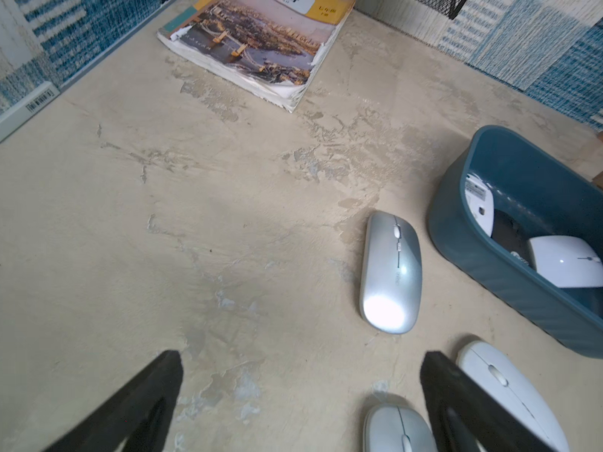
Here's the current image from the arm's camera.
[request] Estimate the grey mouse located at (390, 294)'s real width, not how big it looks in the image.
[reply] Around 56 mm.
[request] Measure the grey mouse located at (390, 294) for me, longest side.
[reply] Around 103 mm.
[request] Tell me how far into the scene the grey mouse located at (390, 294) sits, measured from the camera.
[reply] Around 213 mm.
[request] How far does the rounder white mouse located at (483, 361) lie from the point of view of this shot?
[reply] Around 219 mm.
